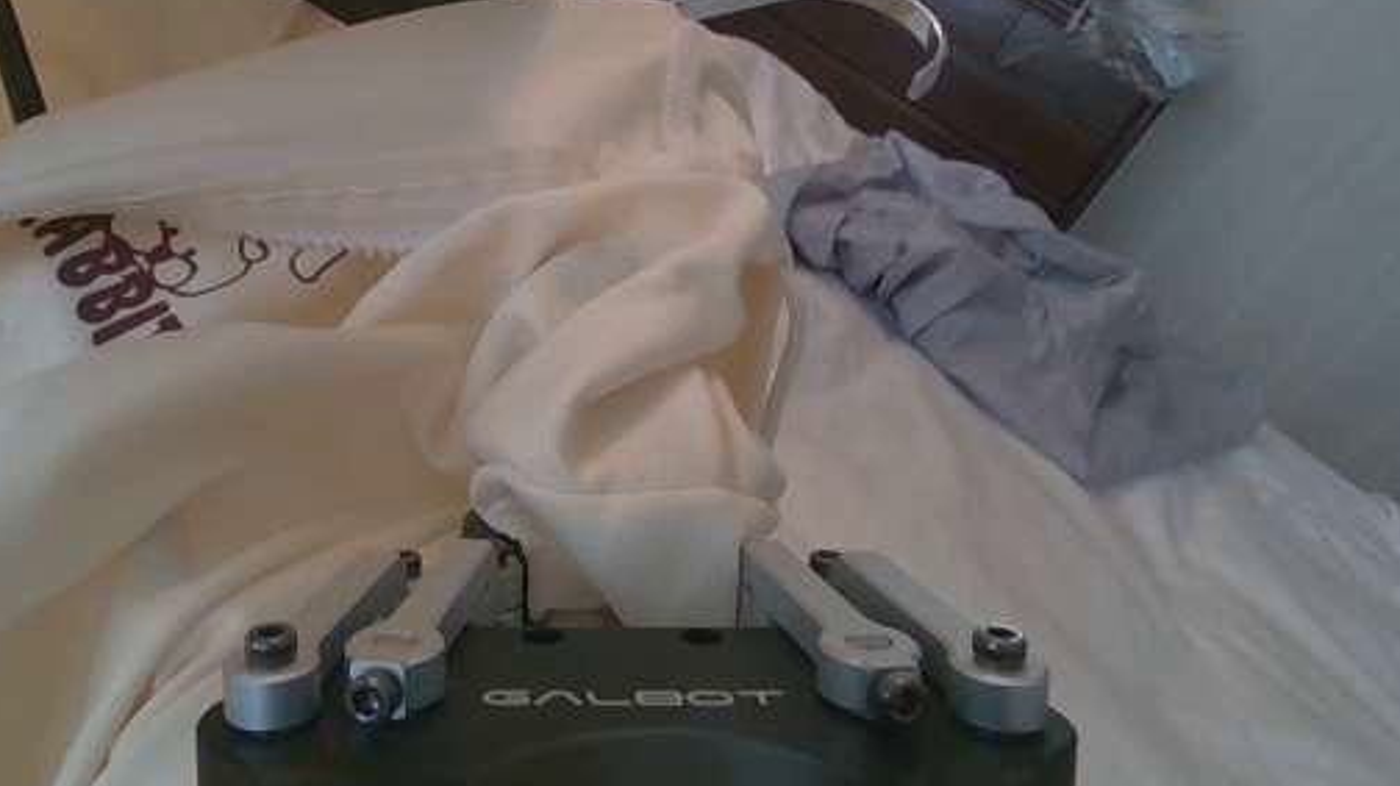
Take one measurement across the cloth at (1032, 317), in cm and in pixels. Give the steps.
True size: about 45.9 cm
Endpoints: (839, 161), (1204, 456)
Size in pixels = sqrt((1204 - 839)^2 + (456 - 161)^2) = 469 px
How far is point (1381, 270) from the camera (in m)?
2.69
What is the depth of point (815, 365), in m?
0.78
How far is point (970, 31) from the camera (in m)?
2.65
